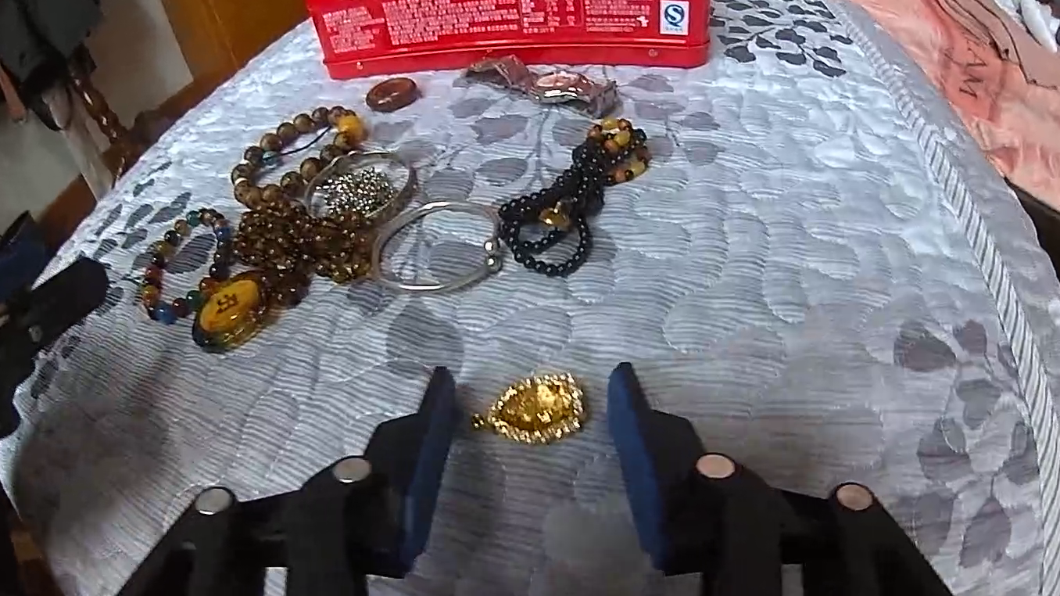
> Viewed from the camera, which direction does the watch at x=556, y=86 move if it trades places with the yellow pendant at x=227, y=321: left or right?
left
> Numbering the items starting from the image's left edge, which gets number 1, the yellow pendant at x=227, y=321 or the small gold pendant at x=532, y=411?
the yellow pendant
> If the robot shifts sideways to the camera's right, does it go away from or toward the leaf-patterned cloth at x=767, y=309?
toward
> With sorted(objs, key=lambda o: -o.x), would the leaf-patterned cloth at x=767, y=309 appear before or after a detection at the image's centre column?
before
> Moving straight at a fixed speed, which of the watch at x=556, y=86 or the yellow pendant at x=227, y=321 would take the camera fewer seconds to touch?
the yellow pendant
